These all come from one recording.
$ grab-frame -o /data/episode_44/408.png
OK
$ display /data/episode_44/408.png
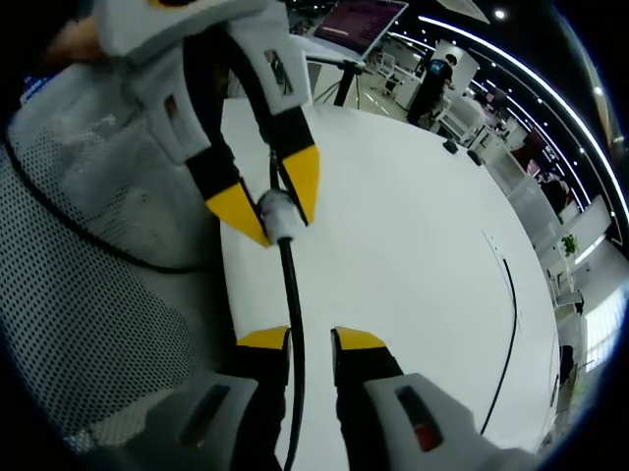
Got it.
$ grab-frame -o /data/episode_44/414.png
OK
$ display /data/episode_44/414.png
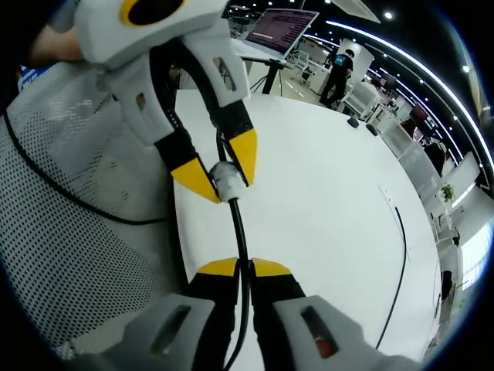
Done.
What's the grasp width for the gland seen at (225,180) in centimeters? around 2.0 centimeters
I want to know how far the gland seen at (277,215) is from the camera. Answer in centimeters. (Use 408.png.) around 11.4 centimeters
